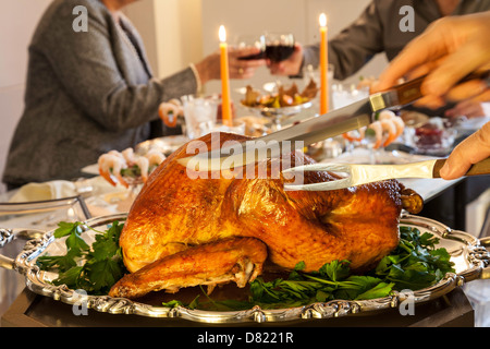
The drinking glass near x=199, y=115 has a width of 7 cm.
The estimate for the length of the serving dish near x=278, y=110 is 16 cm.
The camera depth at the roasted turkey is 134 cm.
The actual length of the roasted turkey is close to 42 cm.
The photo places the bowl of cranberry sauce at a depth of 206 cm.
